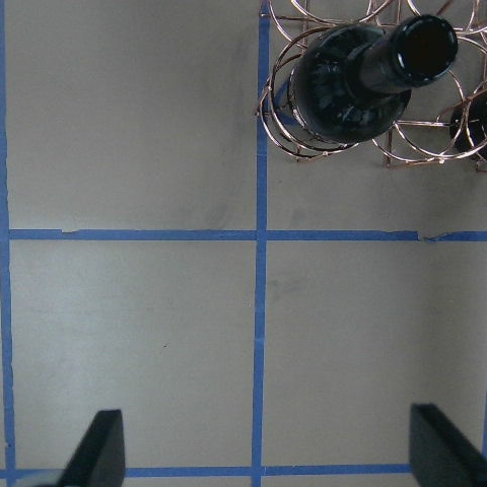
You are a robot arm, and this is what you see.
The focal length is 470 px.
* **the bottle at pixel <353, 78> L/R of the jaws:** right
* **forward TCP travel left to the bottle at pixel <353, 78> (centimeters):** 9.6
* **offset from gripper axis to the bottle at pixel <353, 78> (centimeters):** right: 5.3, up: 13.6
